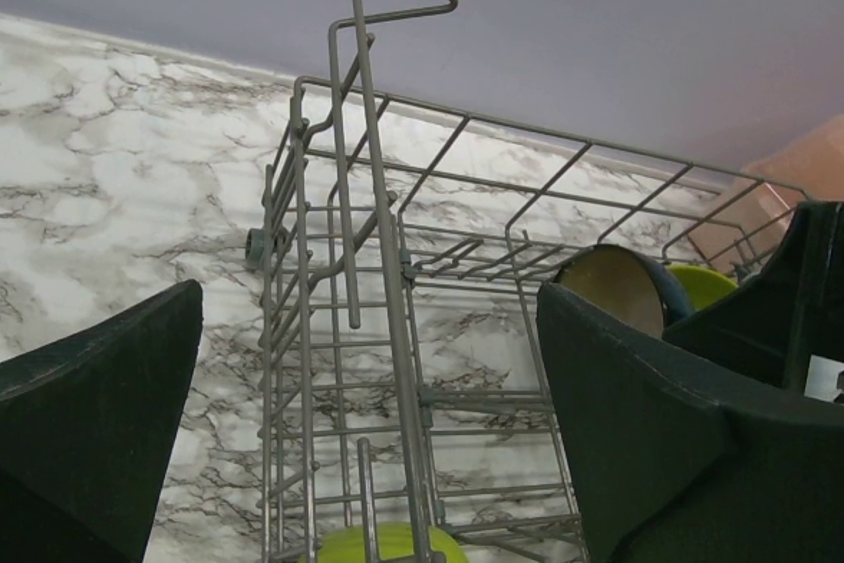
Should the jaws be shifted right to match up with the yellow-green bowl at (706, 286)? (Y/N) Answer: Y
